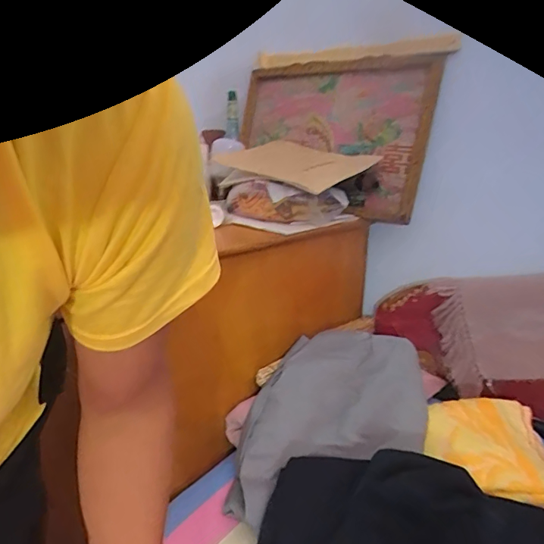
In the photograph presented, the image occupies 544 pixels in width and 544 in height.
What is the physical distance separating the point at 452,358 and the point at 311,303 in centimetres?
24.9

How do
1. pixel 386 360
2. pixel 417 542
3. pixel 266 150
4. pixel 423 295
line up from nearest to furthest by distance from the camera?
pixel 417 542
pixel 386 360
pixel 423 295
pixel 266 150

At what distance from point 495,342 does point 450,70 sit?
0.45m

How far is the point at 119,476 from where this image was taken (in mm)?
358

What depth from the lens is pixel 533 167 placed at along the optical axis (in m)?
0.38

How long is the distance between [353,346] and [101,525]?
0.45 meters

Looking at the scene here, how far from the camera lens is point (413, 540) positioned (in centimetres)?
46.6

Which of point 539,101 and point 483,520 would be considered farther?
point 483,520

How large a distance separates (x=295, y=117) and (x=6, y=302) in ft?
2.69

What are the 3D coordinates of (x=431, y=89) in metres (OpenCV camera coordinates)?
(0.253, -0.289, 0.736)

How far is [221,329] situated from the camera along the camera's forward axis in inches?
27.87

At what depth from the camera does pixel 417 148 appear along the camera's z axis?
768mm

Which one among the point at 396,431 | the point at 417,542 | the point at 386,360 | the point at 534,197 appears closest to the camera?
the point at 534,197

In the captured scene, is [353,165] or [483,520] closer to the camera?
[483,520]

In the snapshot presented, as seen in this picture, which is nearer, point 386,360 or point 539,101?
point 539,101

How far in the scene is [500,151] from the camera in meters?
0.48

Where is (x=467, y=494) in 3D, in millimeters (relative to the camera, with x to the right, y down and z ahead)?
(210, 239, 498)

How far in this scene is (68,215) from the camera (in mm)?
208

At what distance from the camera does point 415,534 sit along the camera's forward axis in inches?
18.44

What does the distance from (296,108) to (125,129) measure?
0.80 m

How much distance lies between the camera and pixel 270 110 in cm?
99.6

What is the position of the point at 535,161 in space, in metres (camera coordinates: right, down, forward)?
(0.211, -0.088, 0.372)

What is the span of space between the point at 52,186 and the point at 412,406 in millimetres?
556
